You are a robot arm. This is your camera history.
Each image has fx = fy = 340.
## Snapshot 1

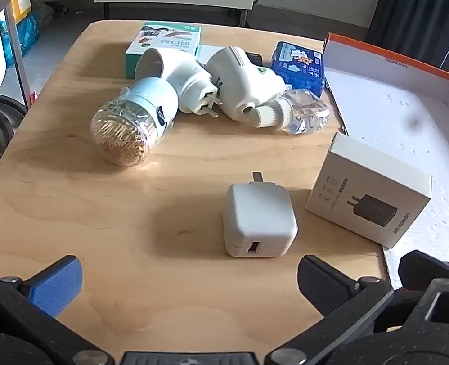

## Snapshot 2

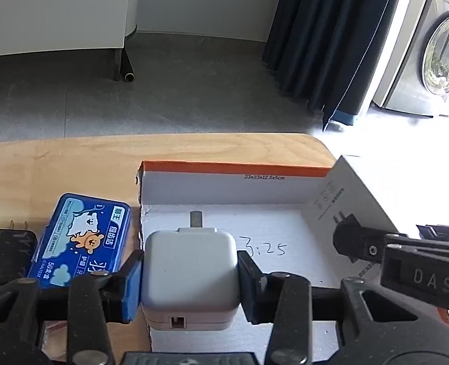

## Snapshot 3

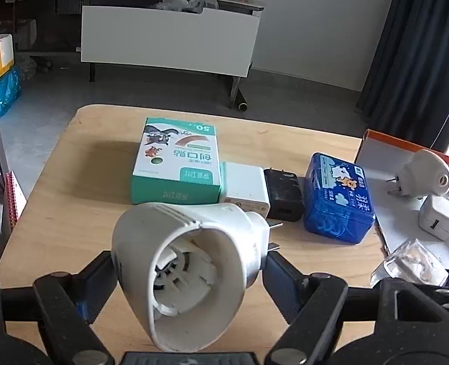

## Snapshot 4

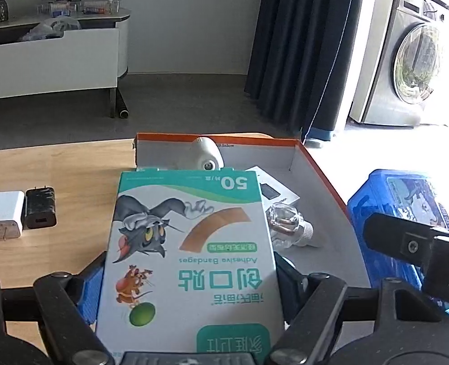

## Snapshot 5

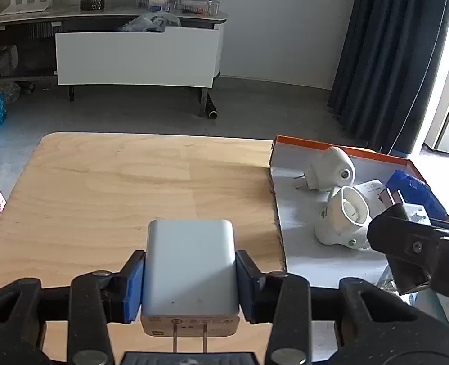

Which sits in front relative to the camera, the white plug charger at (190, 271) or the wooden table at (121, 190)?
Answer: The white plug charger.
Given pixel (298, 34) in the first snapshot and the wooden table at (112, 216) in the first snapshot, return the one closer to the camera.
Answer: The wooden table at (112, 216) in the first snapshot.
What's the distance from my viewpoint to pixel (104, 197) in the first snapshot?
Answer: 219 mm.
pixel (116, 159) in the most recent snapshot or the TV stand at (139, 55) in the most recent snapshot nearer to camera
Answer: Pixel (116, 159) in the most recent snapshot.
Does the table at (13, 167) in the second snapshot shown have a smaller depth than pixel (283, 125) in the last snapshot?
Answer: Yes.
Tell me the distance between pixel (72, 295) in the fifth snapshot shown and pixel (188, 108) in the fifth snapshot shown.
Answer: 1435 mm.
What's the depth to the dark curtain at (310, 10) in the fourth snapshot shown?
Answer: 1196 mm.
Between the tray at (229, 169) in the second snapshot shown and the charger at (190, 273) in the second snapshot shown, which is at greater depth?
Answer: The tray.
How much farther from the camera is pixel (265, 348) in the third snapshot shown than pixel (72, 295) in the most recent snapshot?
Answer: 104 mm.
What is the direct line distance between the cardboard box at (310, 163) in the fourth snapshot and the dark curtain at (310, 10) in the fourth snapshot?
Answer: 1039 mm.
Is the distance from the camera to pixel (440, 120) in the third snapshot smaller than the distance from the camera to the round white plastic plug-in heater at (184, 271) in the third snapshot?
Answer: No.
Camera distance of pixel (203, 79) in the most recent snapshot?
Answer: 1208 mm.
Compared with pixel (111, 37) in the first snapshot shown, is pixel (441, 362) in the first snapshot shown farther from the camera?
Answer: No.
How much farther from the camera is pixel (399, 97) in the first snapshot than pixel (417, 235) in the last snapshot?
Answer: 272 mm.
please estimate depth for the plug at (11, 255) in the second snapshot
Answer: 199 mm.
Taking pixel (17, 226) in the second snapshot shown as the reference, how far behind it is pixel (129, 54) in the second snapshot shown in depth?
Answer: 1098 mm.
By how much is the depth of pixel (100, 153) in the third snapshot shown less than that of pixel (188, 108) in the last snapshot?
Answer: 1161 mm.
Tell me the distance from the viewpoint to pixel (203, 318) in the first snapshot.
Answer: 176 mm.
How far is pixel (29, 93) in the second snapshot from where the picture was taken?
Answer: 1005 mm.
